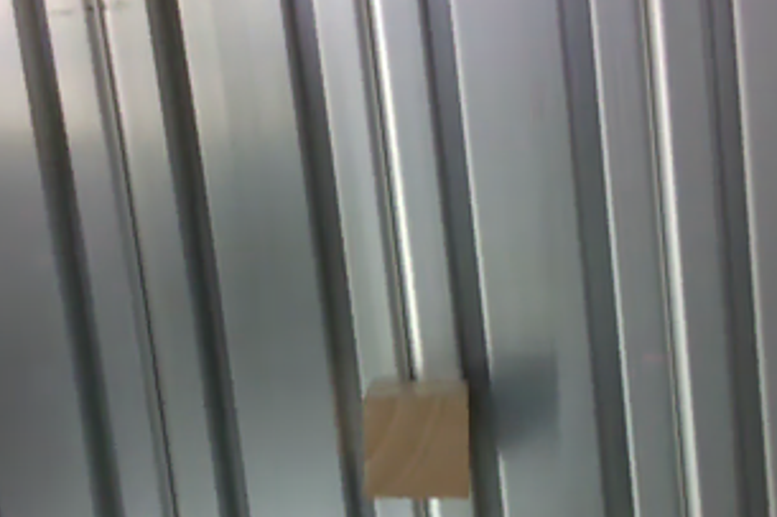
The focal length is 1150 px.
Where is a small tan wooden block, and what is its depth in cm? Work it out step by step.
Position in the image: (413, 413)
Endpoints: (417, 383), (417, 497)
Apparent size = 497 − 383 = 114 px
Real size ≈ 3.3 cm
Depth = focal length × real size ÷ apparent size = 1150 × 3.3 ÷ 114 = 33.3 cm
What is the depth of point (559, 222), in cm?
34.2
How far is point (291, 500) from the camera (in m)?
0.36
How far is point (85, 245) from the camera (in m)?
0.35
